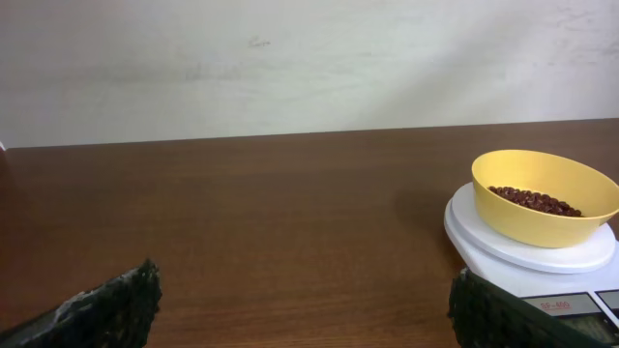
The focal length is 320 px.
- how much do we shift the wrist sideways to center the fingers on the pale-yellow bowl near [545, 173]
Measure in centimetres. Round it. Spell it out.
- Twenty-six centimetres to the right.
- Tell me the distance between the camera and the pale-yellow bowl. Measure in centimetres. Round it. Spell it out.
- Thirty-four centimetres.
- How far must the end effector move forward until its tips are level with the scale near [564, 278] (centimetres)? Round it. Spell it out.
- Thirteen centimetres.
- In this wrist-cam shot, is the scale on the left or the right side of the fingers?
- Right.
